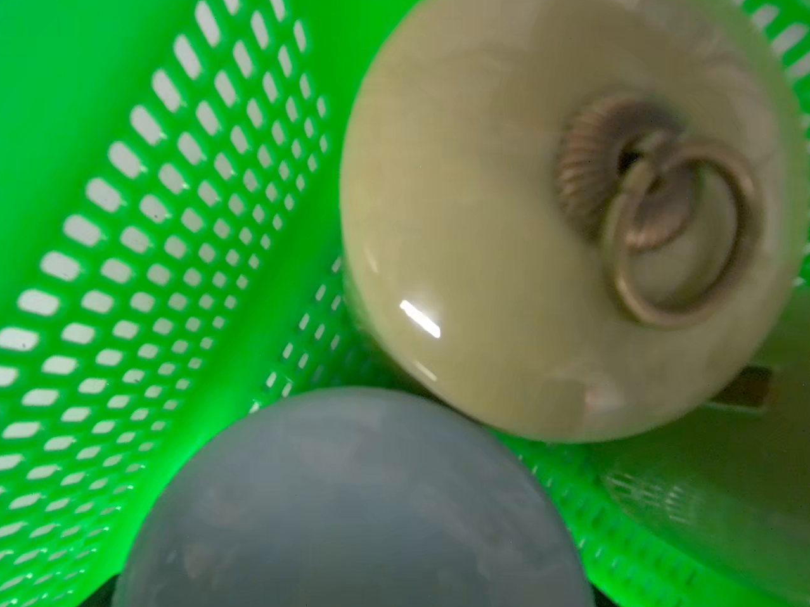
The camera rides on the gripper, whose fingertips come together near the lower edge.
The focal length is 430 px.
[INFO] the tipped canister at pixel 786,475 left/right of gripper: right
